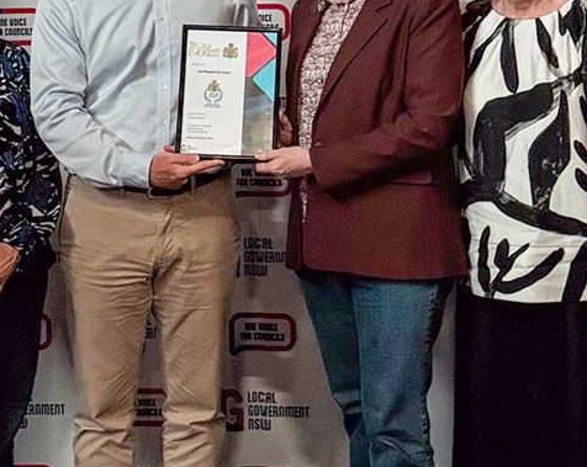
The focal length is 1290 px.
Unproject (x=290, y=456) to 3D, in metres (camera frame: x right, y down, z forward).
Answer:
(-0.01, 0.61, 3.52)

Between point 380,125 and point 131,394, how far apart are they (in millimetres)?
819

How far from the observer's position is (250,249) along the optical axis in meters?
3.47

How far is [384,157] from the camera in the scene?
8.25 ft

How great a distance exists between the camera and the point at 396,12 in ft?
8.42

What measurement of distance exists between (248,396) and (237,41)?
4.03 feet

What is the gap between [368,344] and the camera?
2661 millimetres

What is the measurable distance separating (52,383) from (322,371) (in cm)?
76

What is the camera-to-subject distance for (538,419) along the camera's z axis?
8.74ft

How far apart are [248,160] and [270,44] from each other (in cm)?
24

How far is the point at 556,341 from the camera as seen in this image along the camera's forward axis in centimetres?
262

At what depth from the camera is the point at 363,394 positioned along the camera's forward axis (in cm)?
271

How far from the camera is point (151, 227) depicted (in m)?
2.74

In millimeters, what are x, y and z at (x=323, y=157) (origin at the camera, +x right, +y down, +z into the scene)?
(60, -152, 2559)

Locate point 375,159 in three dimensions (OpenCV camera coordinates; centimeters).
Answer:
(16, -14, 252)

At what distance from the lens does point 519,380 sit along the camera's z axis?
2659 mm

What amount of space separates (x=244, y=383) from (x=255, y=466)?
0.76 feet

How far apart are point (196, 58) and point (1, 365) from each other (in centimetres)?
75
